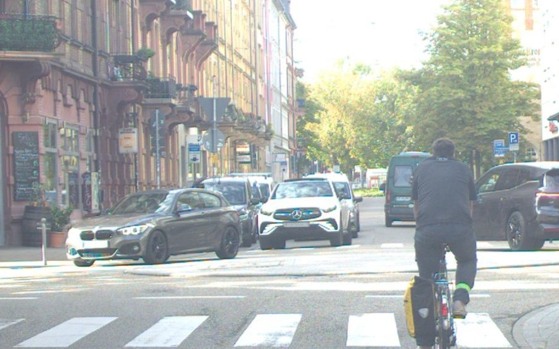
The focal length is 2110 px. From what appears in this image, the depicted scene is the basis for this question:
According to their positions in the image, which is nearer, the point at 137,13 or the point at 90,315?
the point at 90,315

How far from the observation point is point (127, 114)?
206 ft

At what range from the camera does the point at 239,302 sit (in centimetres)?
2510

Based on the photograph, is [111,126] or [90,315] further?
[111,126]

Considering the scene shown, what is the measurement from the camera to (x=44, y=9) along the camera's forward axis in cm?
5029

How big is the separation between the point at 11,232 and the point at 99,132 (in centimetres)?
819

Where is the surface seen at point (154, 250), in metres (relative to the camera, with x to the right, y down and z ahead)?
(-2.26, 1.37, 38.44)

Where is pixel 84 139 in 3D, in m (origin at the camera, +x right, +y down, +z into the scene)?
(-5.10, -0.90, 55.57)

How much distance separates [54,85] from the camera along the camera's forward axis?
50200 mm

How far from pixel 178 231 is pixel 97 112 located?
63.6 ft

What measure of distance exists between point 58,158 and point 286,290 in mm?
23834

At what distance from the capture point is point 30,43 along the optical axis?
4897cm

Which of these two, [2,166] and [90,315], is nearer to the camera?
[90,315]

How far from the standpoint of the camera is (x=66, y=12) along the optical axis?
52.7 m

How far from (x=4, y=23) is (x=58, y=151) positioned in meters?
3.61

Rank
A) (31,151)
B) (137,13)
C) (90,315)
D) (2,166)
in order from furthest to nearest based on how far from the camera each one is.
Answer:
(137,13) → (2,166) → (31,151) → (90,315)

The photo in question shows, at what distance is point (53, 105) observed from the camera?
165 ft

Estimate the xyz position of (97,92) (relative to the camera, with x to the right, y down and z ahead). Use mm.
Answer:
(-4917, -2204, 57522)

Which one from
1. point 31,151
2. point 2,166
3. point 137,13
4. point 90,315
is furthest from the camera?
point 137,13

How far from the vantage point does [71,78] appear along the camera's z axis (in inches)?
2055

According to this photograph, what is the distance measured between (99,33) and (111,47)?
5.79ft

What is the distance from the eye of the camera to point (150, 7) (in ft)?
230

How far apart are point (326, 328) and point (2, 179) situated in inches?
1507
